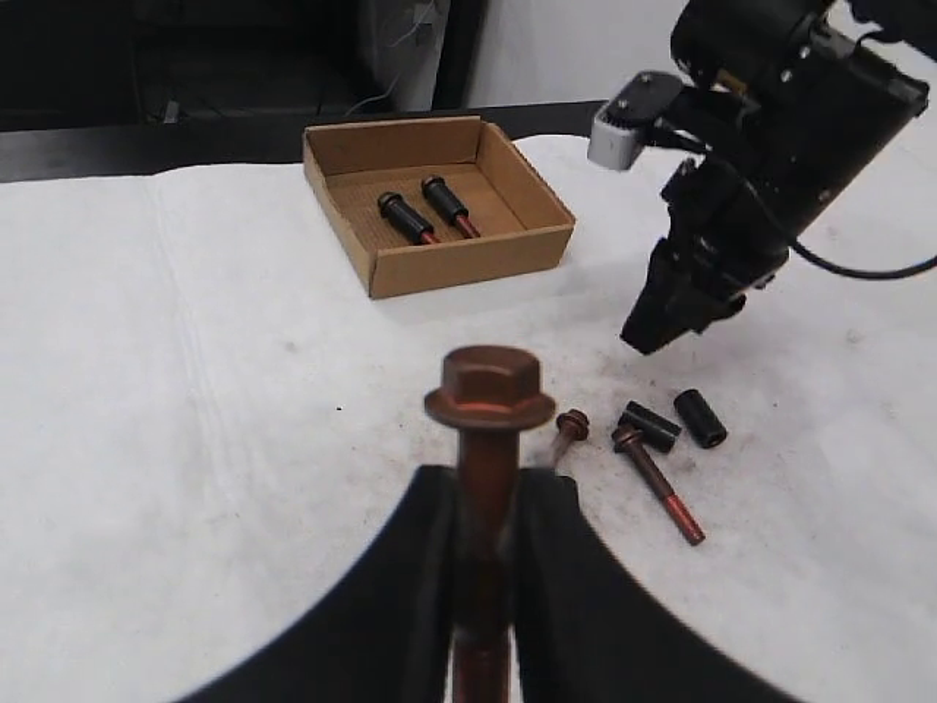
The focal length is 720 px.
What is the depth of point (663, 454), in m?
0.432
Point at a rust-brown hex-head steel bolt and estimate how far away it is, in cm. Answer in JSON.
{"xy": [489, 399], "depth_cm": 10.6}
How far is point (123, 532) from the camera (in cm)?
33.4
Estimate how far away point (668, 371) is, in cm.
48.7
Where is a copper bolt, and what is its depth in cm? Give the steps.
Position in the image: (625, 438)
Edge pixels: (618, 429), (704, 538)
Span in pixels = √((704 - 618)² + (538 - 429)²) = 139 px
Actual span ≈ 7.3 cm
Depth = focal length × actual span / span in pixels = 720 × 7.3 / 139 = 37.8 cm
